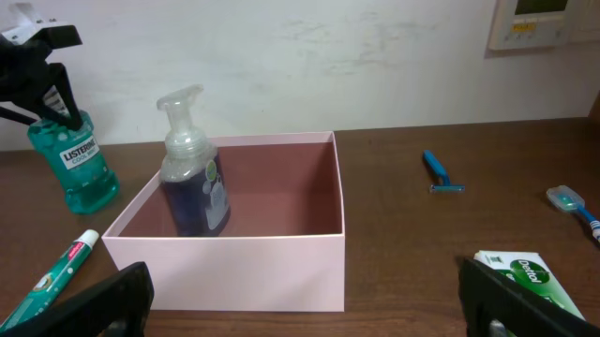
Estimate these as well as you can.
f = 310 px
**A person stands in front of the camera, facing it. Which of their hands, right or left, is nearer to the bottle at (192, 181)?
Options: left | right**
right

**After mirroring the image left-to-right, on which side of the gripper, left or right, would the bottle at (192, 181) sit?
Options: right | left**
right

